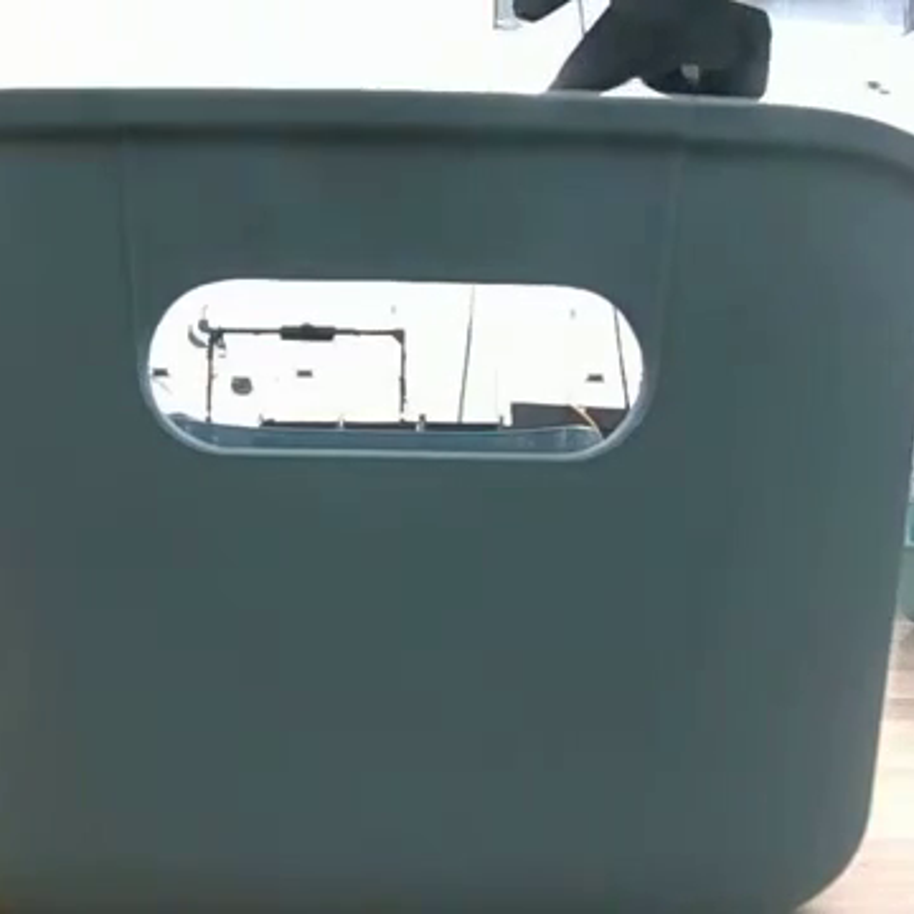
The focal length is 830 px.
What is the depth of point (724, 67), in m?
0.374
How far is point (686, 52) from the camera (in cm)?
32.3
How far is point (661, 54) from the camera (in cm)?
31.8
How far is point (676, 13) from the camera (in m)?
0.318
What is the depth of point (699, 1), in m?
0.318
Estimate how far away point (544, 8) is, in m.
0.283
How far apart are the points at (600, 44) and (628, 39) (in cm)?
1.0
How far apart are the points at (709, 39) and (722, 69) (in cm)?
6.0
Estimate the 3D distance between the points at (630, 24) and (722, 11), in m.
0.033
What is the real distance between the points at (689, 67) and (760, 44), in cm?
3.8
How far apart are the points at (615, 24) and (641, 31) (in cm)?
1.2
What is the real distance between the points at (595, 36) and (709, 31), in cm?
4.3
